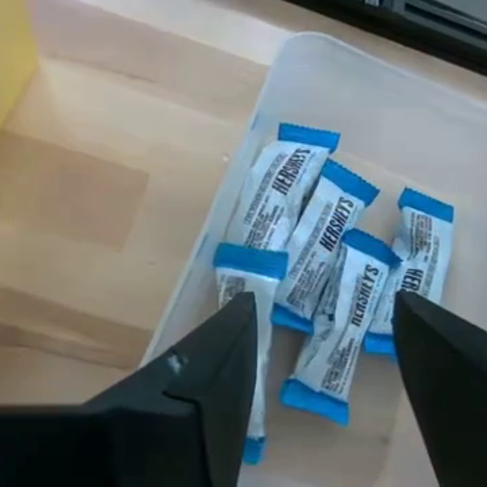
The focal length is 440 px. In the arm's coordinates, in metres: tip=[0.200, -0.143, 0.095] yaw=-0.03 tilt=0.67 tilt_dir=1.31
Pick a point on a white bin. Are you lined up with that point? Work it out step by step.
White bin: pixel (428, 141)
Going straight down, the gripper lands at: (278, 344)
Gap right in the picture ≈ 0.091 m
Gap up in the picture ≈ 0.123 m
Picture right, in the arm's axes = (cos(yaw), sin(yaw)) = (cos(-0.03), sin(-0.03)) = (1.000, -0.030)
Picture up, in the arm's axes = (-sin(yaw), cos(yaw)) = (0.030, 1.000)
Move = gap right × picture right + gap up × picture up = 0.091 × (1.000, -0.030) + 0.123 × (0.030, 1.000) = (0.095, 0.120) m
New position = tip + move = (0.200, -0.143) + (0.095, 0.120) = (0.295, -0.023) m
Distance to move = √(0.095² + 0.120²) = 0.153 m
Lined up (within 0.02 m)? 0.153 ≥ 0.02, so no
